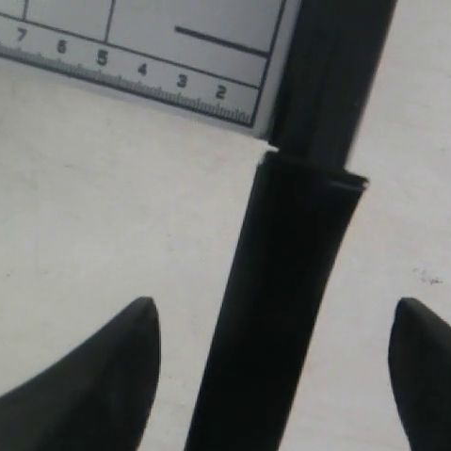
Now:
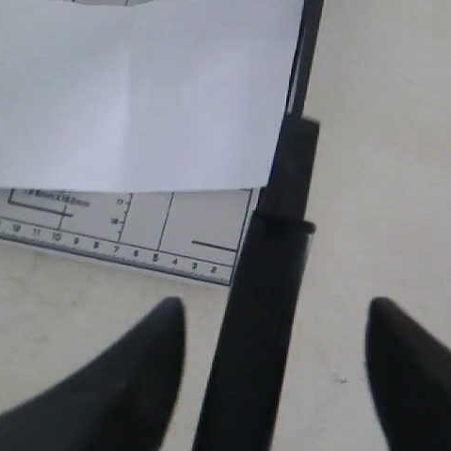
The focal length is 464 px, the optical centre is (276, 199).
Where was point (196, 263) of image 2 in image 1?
[185, 75]
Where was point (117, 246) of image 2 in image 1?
[23, 28]
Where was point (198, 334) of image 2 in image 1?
[202, 196]
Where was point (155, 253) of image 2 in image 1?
[102, 49]
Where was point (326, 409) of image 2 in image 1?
hidden
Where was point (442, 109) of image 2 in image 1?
out of view
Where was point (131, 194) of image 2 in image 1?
out of view
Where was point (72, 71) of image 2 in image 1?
out of view
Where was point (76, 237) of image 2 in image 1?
out of view
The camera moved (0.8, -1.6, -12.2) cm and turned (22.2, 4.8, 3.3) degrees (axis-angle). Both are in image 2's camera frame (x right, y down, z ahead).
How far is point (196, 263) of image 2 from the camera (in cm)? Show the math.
In image 1: (185, 75)
Lens distortion: small
With the camera's turn undone = (185, 75) rotated by (-22.2, -4.8, -3.3) degrees = (144, 264)
Shift in x = 144 − 196 = -52 px
Pixels from centre = 144 − 276 = -132 px
Depth = (focal length × move right − pixels from centre × move ahead) / shift = (464 × 0.8 − (-132) × (-12.2)) / (-52) = (371.2 − 1610.4) / (-52) = -1239.2 / (-52) = 23.8 cm
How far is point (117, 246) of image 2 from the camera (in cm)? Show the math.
In image 1: (23, 28)
Lens distortion: small
With the camera's turn undone = (23, 28) rotated by (-22.2, -4.8, -3.3) degrees = (-18, 227)
Shift in x = -18 − 117 = -135 px
Pixels from centre = -18 − 276 = -294 px
Depth = (focal length × move right − pixels from centre × move ahead) / shift = (464 × 0.8 − (-294) × (-12.2)) / (-135) = (371.2 − 3586.8) / (-135) = -3215.6 / (-135) = 23.8 cm
